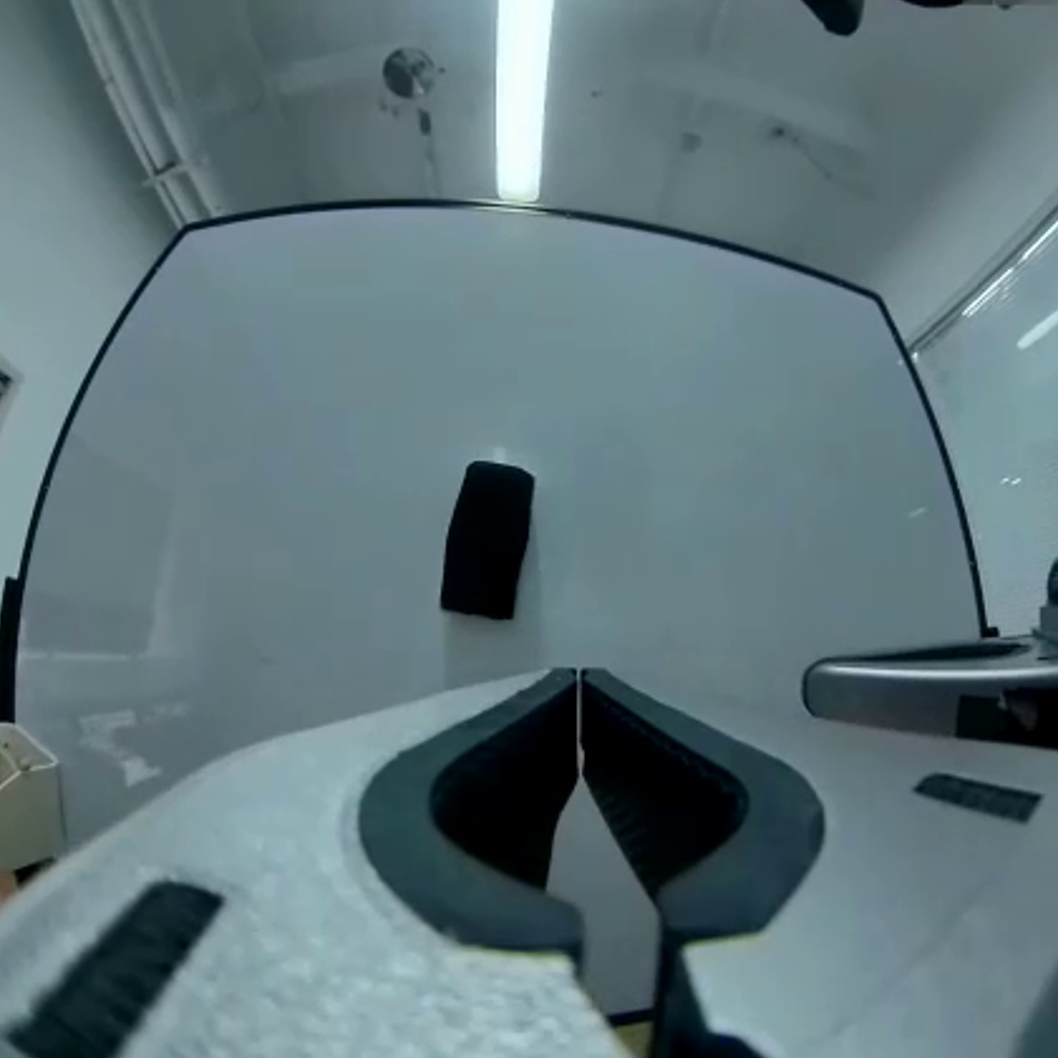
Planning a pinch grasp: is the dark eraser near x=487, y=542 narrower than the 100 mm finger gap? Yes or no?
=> yes
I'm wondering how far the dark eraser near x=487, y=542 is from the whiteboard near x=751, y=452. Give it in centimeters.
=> 26.6 cm
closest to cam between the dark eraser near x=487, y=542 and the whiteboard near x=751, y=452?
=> the dark eraser
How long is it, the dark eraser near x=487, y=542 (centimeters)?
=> 11.1 cm
